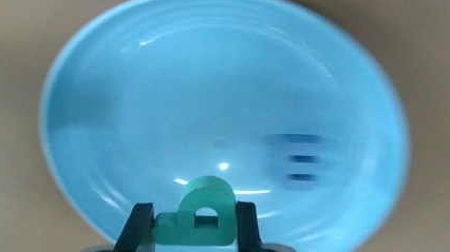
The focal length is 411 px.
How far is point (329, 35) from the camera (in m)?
0.186
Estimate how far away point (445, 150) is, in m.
0.229
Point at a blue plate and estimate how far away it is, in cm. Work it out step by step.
Position in the image: (152, 87)
Edge pixels: (41, 96), (409, 148)
Span in the image = √((409 − 41)² + (148 − 96)²) = 372 px
Real span ≈ 19.0 cm
Distance = focal length × real span ÷ span in the image = 411 × 19.0 ÷ 372 = 21.0 cm
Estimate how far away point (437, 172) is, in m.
0.236
